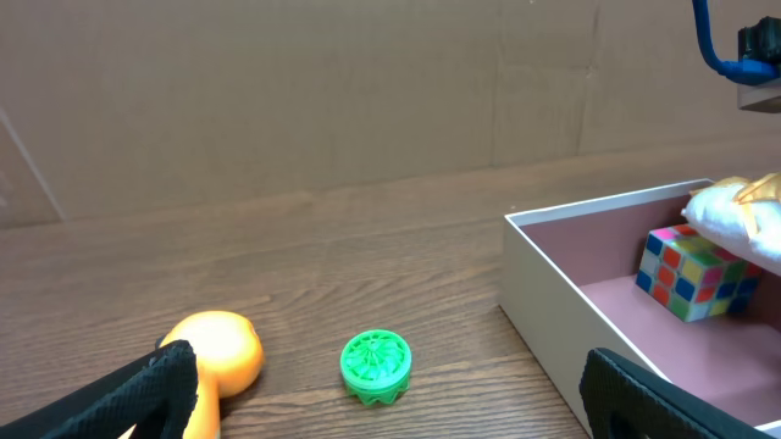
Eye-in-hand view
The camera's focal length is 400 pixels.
> Give the position of the orange toy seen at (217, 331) in the camera frame (x right, y down, z forward), in inches.
-4.7, 3.0, 10.7
